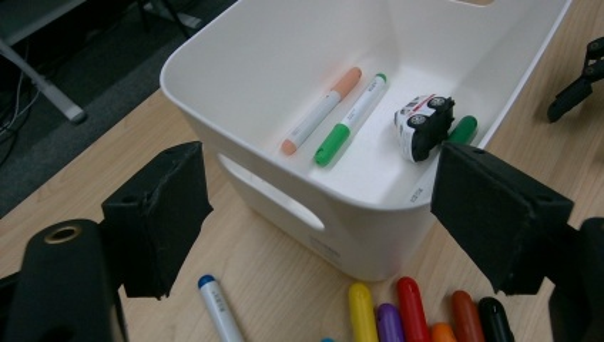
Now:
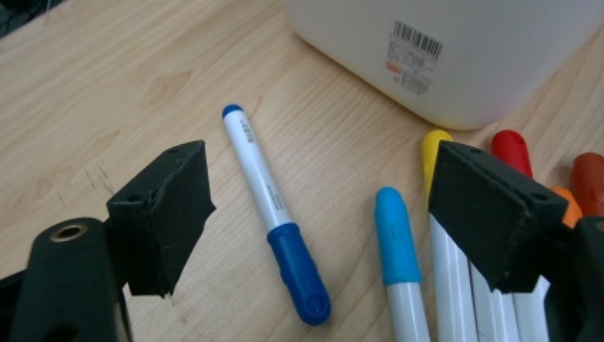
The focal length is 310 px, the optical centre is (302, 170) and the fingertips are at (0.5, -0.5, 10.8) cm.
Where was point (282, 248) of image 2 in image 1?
out of view
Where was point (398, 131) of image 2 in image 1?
[331, 281]
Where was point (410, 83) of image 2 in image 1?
[329, 250]
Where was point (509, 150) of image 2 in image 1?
[408, 295]
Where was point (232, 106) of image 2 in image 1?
[206, 276]
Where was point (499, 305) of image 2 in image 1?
out of view
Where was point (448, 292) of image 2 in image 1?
out of view
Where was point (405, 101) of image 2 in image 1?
[330, 260]
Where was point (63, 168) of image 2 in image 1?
out of view
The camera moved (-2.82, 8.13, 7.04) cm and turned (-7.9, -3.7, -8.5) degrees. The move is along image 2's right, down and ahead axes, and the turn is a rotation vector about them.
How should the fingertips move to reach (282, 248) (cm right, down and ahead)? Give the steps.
Match in image 1: out of view, so can't triangulate
Depth by eye ≈ 15.2 cm
Right of the camera = (x − centre x) × depth / focal length = (282 − 302) × 15.2 / 310 = -1.0 cm
Down from the camera = (y − centre y) × depth / focal length = (248 − 170) × 15.2 / 310 = 3.8 cm
Offset = (right, down, depth) − fingertips = (-1.0, 3.8, 15.2) − (0.5, -0.5, 10.8) = (-1.5, 4.3, 4.4) cm
Between the fingers? no
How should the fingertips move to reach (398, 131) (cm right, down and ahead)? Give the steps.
Match in image 1: (331, 281)
Lens distortion: small
With the camera's turn undone = (331, 281) rotated by (7.9, 3.7, 8.5) degrees = (337, 240)
Parallax in y = 240 − 131 = 109 px
Pixels from centre = 240 − 170 = 70 px
Depth = (focal length × move down − pixels from centre × move ahead) / parallax = (310 × 8.13 − 70 × 7.04) / 109 = (2520.3 − 492.8) / 109 = 2027.5 / 109 = 18.6 cm
Right of the camera = (x − centre x) × depth / focal length = (398 − 302) × 18.6 / 310 = 5.8 cm
Down from the camera = (y − centre y) × depth / focal length = (131 − 170) × 18.6 / 310 = -2.3 cm
Offset = (right, down, depth) − fingertips = (5.8, -2.3, 18.6) − (0.5, -0.5, 10.8) = (5.3, -1.8, 7.8) cm
Between the fingers? no
